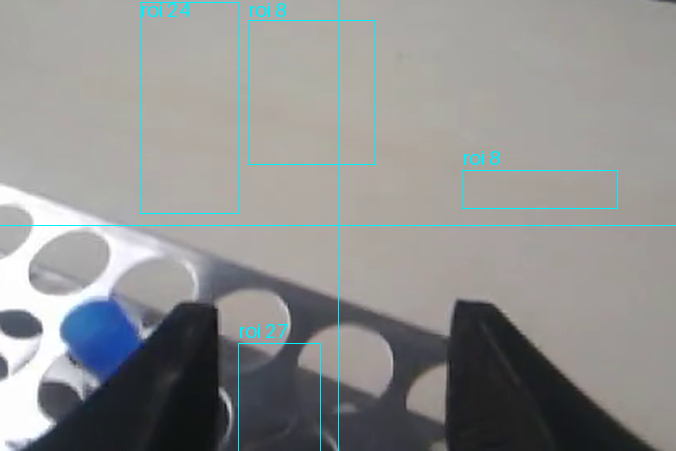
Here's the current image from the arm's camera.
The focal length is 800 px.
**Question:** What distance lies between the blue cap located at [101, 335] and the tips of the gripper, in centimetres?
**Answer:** about 4.8 cm

